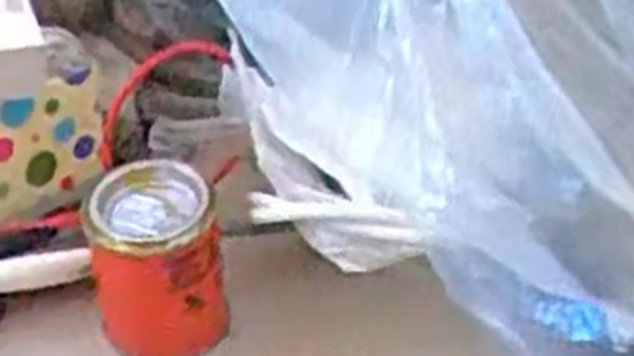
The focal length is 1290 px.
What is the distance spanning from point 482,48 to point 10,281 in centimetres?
23.9

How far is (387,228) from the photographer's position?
483 mm

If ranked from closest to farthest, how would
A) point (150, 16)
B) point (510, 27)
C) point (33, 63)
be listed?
point (510, 27) → point (33, 63) → point (150, 16)

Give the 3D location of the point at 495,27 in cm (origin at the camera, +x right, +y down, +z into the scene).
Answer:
(5.4, -4.6, 40.2)

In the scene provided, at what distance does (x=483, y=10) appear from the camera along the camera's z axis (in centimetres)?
40.3

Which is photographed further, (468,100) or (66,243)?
(66,243)

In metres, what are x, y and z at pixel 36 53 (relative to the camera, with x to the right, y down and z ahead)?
(-0.114, -0.051, 0.516)

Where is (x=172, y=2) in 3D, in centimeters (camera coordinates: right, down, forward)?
(-6.4, -7.8, 57.2)

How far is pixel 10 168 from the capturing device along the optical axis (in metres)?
0.551

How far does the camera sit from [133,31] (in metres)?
0.591

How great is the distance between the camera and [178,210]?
19.85 inches

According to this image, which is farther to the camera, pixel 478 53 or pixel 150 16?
pixel 150 16

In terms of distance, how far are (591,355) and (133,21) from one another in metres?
0.266

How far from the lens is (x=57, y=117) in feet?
1.814

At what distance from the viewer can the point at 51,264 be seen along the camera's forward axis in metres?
0.538

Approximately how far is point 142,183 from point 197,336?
2.59 inches

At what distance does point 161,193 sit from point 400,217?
100 millimetres

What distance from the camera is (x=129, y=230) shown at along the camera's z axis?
493 mm

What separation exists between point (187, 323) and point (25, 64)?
0.407 ft

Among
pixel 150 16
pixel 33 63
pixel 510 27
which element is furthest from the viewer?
pixel 150 16

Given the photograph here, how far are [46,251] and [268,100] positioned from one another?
116mm

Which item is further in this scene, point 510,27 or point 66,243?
point 66,243

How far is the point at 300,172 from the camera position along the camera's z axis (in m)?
0.499
